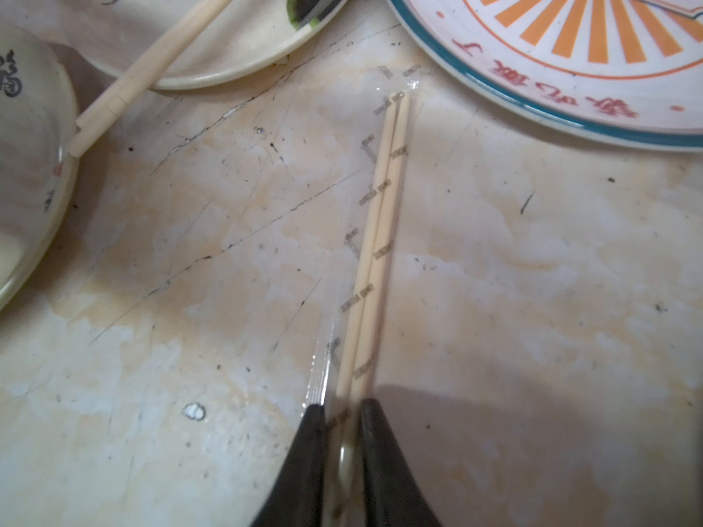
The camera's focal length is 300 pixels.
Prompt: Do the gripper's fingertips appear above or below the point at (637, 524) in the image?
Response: above

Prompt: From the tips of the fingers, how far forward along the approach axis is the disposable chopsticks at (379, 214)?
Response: about 50mm

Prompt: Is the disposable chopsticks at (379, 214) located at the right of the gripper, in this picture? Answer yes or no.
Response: yes

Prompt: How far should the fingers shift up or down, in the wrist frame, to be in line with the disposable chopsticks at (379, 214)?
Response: up 50mm

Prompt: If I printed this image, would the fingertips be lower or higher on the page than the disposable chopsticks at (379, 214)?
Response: lower

